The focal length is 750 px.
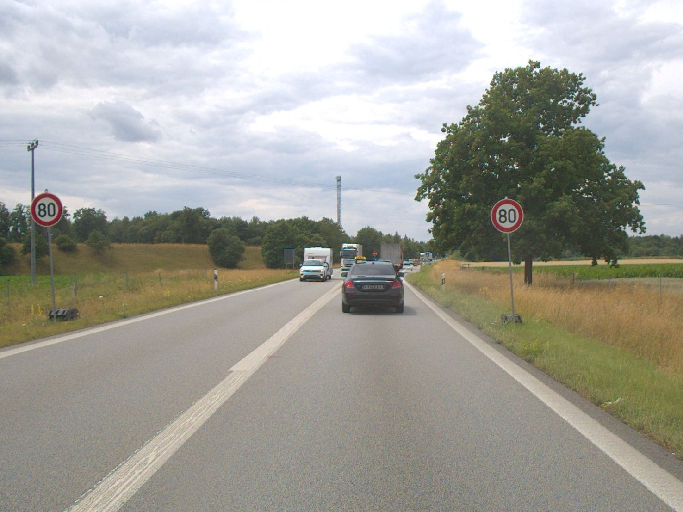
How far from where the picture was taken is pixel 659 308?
852 inches

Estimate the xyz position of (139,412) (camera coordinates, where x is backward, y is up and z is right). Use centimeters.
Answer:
(-759, -149, -202)

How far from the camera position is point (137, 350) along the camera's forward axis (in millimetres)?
12768

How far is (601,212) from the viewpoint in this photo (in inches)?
1447

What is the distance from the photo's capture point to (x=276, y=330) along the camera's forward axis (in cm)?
1626

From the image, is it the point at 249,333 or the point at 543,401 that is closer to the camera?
the point at 543,401

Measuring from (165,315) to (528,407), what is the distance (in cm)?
1466

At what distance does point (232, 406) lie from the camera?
7858 millimetres

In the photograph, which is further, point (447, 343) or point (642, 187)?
point (642, 187)

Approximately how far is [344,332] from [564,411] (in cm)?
863

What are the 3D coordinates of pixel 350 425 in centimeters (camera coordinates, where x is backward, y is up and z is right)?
(-691, -149, 9)

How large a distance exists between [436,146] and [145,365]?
3214 centimetres

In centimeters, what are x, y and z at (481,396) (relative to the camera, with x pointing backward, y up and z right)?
(-841, -152, 159)

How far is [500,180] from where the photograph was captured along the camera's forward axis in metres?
38.0

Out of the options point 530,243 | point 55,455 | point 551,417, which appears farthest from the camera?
point 530,243

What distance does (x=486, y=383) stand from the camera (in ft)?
30.4

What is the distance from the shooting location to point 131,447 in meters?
6.11

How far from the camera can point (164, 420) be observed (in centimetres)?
717

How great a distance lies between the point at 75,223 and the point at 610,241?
29.1 meters

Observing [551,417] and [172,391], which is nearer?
[551,417]

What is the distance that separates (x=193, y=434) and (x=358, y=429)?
57.4 inches

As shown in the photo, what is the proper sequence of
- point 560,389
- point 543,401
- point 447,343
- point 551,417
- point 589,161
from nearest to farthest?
point 551,417 < point 543,401 < point 560,389 < point 447,343 < point 589,161

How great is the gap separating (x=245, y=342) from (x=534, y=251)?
1104 inches
